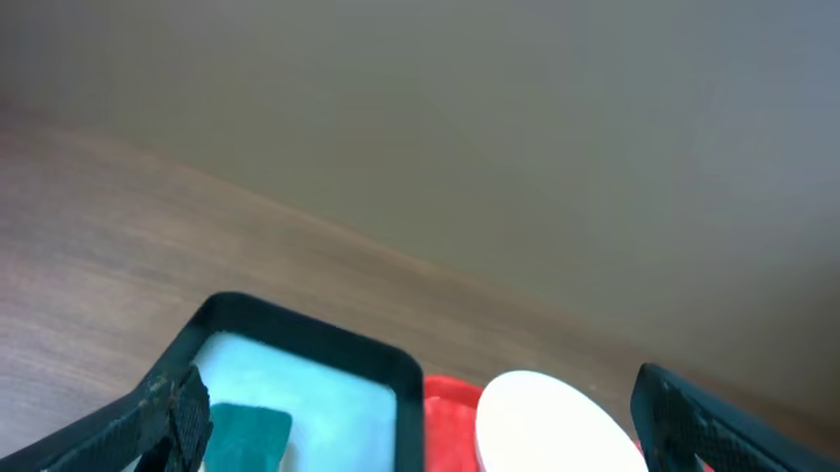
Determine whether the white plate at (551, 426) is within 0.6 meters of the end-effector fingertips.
yes
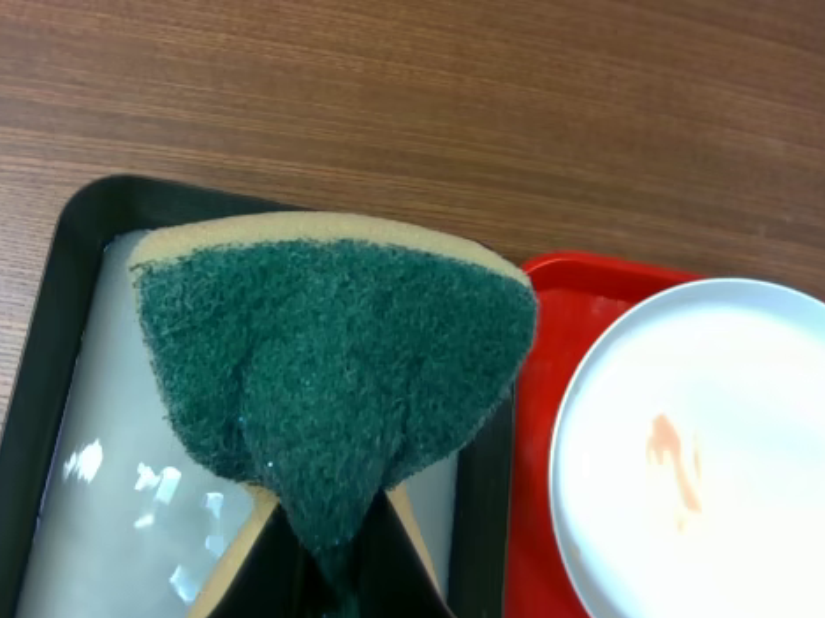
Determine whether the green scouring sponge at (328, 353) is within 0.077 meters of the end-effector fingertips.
yes
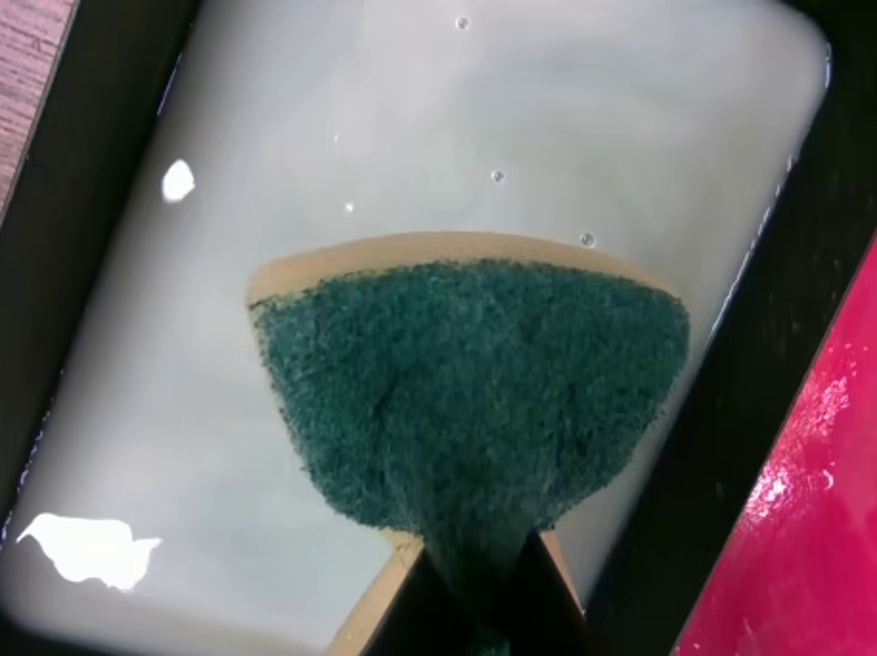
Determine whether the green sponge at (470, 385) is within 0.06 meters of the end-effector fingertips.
yes
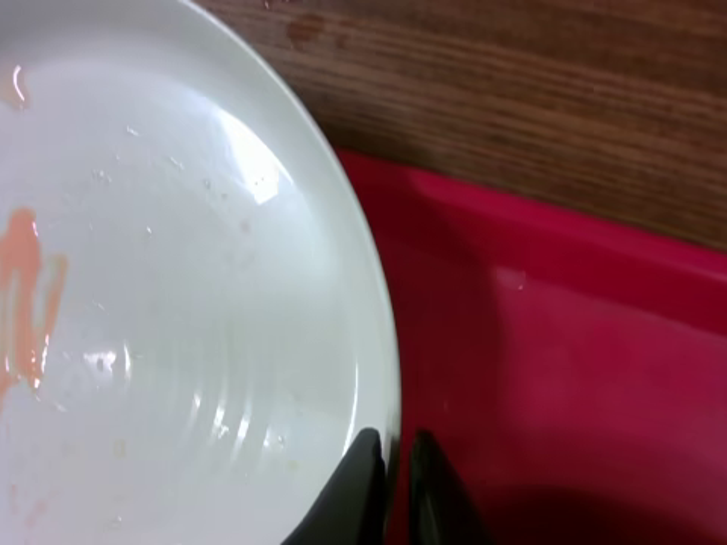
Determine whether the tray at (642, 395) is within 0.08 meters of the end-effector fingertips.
yes
